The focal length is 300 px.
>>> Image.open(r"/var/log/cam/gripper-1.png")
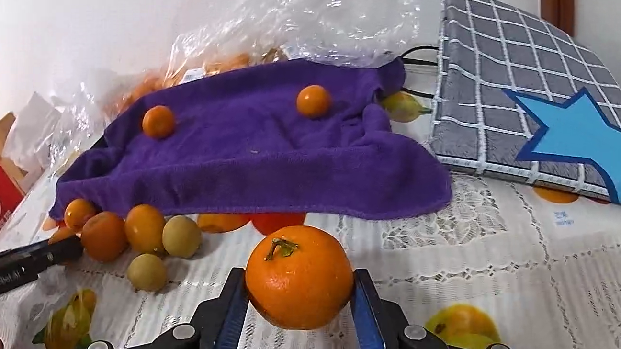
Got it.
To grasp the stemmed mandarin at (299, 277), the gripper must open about 40 mm.
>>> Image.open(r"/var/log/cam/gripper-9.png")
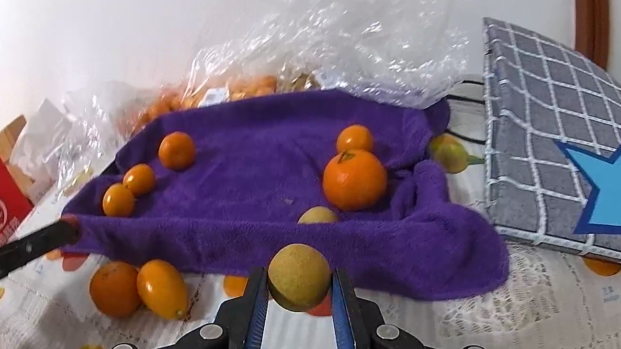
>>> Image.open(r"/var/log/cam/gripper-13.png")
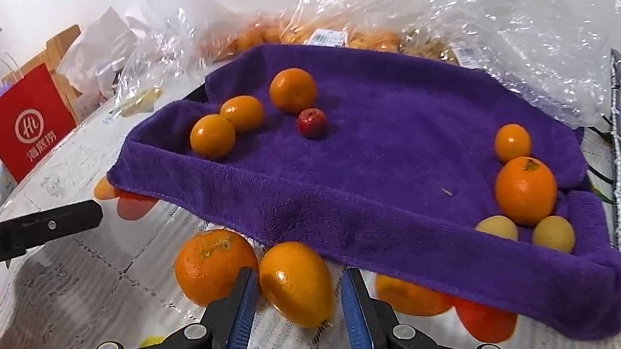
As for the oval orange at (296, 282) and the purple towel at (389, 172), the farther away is the purple towel.
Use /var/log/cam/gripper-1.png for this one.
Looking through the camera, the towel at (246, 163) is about 184 mm away.
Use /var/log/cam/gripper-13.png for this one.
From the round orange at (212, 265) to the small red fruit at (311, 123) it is 133 mm.
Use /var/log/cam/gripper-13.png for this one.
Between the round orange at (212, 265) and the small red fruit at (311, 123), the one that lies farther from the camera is the small red fruit.
